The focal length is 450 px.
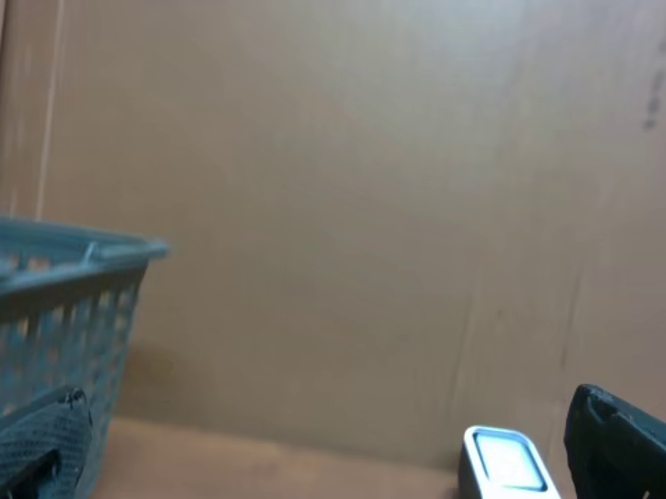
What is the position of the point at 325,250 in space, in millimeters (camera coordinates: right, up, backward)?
(-11, -1, -637)

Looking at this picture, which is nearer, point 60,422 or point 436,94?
point 60,422

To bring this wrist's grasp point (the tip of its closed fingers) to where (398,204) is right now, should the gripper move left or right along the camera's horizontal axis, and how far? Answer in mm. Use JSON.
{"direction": "right", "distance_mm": 94}

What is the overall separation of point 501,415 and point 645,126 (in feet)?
1.438

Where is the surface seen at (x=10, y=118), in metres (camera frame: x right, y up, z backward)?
(-0.478, 0.194, -0.650)

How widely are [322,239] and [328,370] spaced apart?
0.189m

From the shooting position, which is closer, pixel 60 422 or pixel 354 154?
pixel 60 422

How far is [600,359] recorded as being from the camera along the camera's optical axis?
0.627 meters

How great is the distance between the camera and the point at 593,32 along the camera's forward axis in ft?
1.978

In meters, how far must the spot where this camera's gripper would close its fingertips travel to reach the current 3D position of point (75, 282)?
0.245

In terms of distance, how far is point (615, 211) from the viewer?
0.616 metres

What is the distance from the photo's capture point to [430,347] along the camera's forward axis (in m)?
0.637

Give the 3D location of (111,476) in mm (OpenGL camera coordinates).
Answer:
(-257, -263, -511)

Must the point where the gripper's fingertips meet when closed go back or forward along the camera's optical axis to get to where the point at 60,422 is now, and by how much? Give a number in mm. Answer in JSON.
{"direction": "back", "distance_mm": 18}

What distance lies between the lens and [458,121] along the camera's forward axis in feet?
2.028

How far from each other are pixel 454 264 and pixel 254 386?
1.096 feet

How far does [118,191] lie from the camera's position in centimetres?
64.9

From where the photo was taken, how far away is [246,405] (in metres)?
0.653

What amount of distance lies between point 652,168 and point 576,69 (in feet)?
0.550

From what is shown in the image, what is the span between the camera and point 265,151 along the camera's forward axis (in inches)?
24.93

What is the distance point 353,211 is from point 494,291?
22.5 cm

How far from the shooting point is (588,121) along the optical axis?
611 millimetres

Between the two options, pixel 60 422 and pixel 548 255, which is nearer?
pixel 60 422

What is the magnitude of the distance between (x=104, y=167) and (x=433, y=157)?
0.472 meters

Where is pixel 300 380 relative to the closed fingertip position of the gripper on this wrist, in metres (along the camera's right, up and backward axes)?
(-0.044, -0.155, -0.553)
